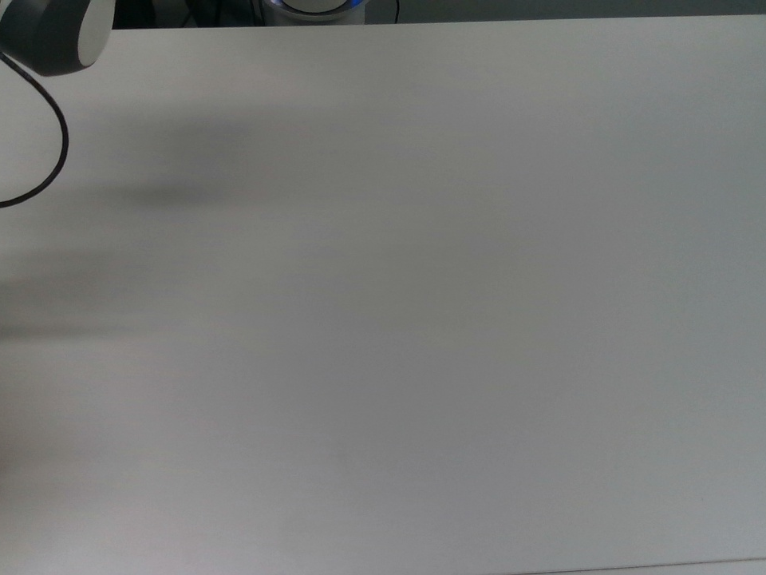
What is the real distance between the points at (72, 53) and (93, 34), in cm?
2.3
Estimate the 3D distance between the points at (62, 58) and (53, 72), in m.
0.020
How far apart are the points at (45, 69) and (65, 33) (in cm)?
4.7
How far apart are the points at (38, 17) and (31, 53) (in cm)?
3.2
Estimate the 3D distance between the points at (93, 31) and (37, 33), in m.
0.043
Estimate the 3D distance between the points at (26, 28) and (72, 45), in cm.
3.4
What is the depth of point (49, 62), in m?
0.583
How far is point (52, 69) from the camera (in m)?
0.589
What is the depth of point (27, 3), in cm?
55.0
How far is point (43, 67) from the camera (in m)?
0.588
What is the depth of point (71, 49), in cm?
57.7
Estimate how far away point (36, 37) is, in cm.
56.0
